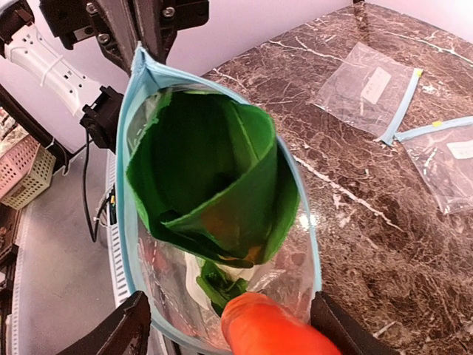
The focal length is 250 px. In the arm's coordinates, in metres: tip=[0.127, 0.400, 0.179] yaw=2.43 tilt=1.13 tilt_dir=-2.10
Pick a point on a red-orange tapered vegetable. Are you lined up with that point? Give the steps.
Red-orange tapered vegetable: at (259, 327)
Going straight down, the gripper lands at: (230, 306)
Error right in the picture ≈ 0.014 m
Error up in the picture ≈ -0.010 m
Picture right, in the arm's axes = (cos(yaw), sin(yaw)) = (cos(2.43), sin(2.43)) = (-0.757, 0.653)
Picture up, in the arm's axes = (-sin(yaw), cos(yaw)) = (-0.653, -0.757)
Move = error right * picture right + error up * picture up = 0.014 * (-0.757, 0.653) + (-0.010) * (-0.653, -0.757) = (-0.004, 0.017) m
Target = tip + move = (0.127, 0.400) + (-0.004, 0.017) = (0.123, 0.417) m
Length of the move = sqrt((-0.004)^2 + 0.017^2) = 0.017 m
Lined up (within 0.02 m)? 0.017 < 0.02, so yes
